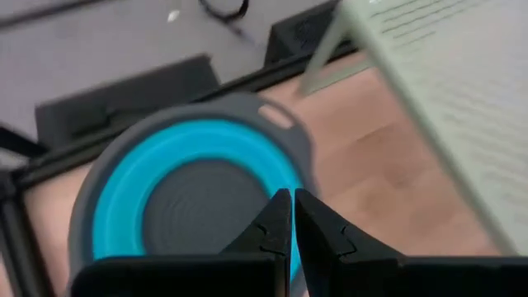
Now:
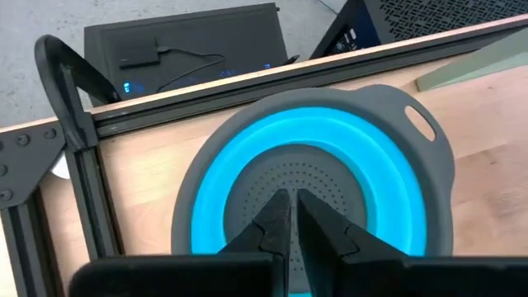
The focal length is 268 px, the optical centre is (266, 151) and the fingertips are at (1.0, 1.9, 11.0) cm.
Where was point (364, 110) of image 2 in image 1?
[230, 116]
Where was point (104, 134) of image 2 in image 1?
[24, 185]
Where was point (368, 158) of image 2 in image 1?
[252, 156]
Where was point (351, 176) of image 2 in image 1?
[250, 177]
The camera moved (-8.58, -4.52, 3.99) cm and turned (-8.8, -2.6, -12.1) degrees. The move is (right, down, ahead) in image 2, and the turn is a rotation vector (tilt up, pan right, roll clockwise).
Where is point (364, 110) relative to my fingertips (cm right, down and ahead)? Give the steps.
Match in image 1: (230, 116)
Lens distortion: small
Corrected for the turn = (230, 116) rotated by (8.8, 2.6, 12.1) degrees = (254, 68)
Parallax in x = 254 - 364 = -110 px
Pixels from centre = 254 - 266 = -12 px
Depth = (focal length * move right - pixels from centre * move ahead) / parallax = (268 * (-8.58) - (-12) * 3.99) / (-110) = (-2299.44 - (-47.88)) / (-110) = -2251.56 / (-110) = 20.5 cm
Right of the camera = (x - centre x) * depth / focal length = (364 - 266) * 20.5 / 268 = 7.5 cm
Down from the camera = (y - centre y) * depth / focal length = (110 - 151) * 20.5 / 268 = -3.1 cm
From the fingertips = (right, down, depth) - fingertips = (7.5, -3.1, 20.5) - (1.0, 1.9, 11.0) = (6.5, -5.0, 9.5) cm
Between the fingers? no
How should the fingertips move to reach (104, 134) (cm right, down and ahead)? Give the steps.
Match in image 1: (24, 185)
Lens distortion: small
Corrected for the turn = (24, 185) rotated by (8.8, 2.6, 12.1) degrees = (46, 95)
Parallax in x = 46 - 104 = -58 px
Pixels from centre = 46 - 266 = -220 px
Depth = (focal length * move right - pixels from centre * move ahead) / parallax = (268 * (-8.58) - (-220) * 3.99) / (-58) = (-2299.44 - (-877.8)) / (-58) = -1421.64 / (-58) = 24.5 cm
Right of the camera = (x - centre x) * depth / focal length = (104 - 266) * 24.5 / 268 = -14.8 cm
Down from the camera = (y - centre y) * depth / focal length = (134 - 151) * 24.5 / 268 = -1.6 cm
From the fingertips = (right, down, depth) - fingertips = (-14.8, -1.6, 24.5) - (1.0, 1.9, 11.0) = (-15.8, -3.5, 13.5) cm
Between the fingers? no
